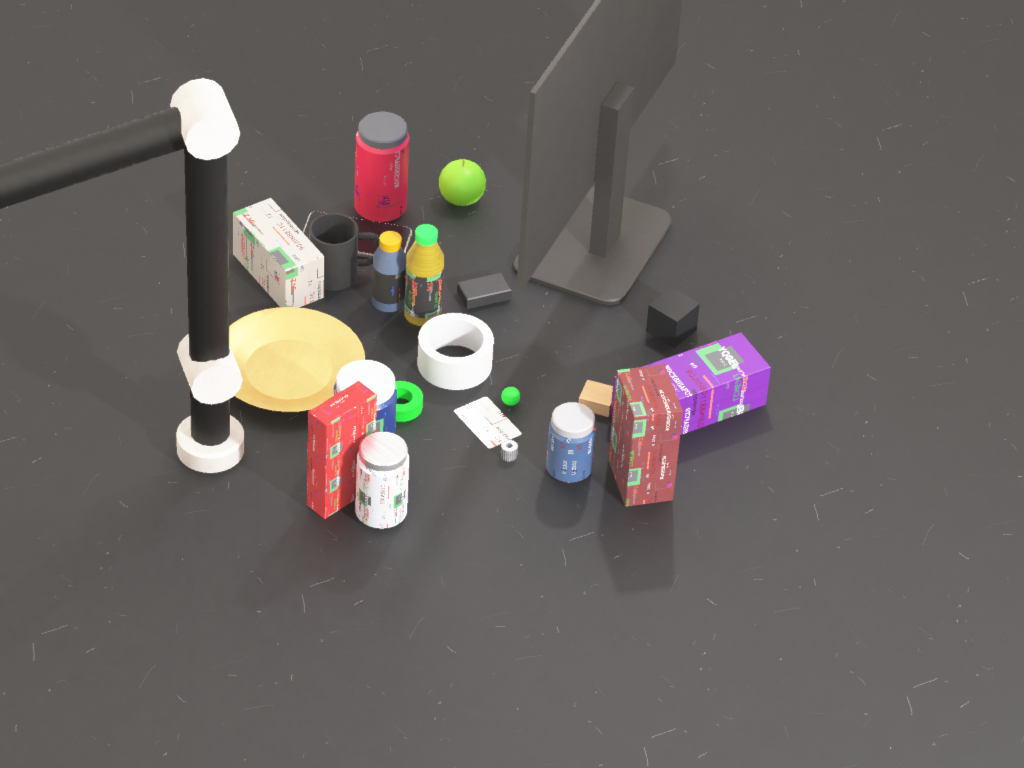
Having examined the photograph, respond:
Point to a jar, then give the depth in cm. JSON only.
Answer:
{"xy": [571, 442], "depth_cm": 482.7}

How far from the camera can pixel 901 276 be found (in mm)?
5217

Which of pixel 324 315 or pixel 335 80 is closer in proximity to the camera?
pixel 324 315

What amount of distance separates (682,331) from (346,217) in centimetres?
49.4

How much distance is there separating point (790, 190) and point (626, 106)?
15.69 inches

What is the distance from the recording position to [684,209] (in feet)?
17.383

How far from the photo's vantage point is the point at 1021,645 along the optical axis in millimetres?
4713

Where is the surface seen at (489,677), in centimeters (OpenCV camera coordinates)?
(-2.8, 36.9, 462.8)

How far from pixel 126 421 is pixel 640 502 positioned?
698 mm

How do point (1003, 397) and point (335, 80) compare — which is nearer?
point (1003, 397)

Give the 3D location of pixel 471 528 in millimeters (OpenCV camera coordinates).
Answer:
(-53, 189, 4815)

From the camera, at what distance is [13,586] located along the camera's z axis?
470.0cm

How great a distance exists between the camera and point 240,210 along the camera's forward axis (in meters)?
5.129

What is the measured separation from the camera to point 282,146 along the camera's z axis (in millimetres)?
5355

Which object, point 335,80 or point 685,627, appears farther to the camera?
point 335,80

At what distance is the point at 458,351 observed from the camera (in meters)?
5.058

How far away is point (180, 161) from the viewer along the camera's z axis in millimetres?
5320

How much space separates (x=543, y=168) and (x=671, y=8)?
465 mm

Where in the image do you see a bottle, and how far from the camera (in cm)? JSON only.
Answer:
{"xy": [389, 273], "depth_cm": 505.9}
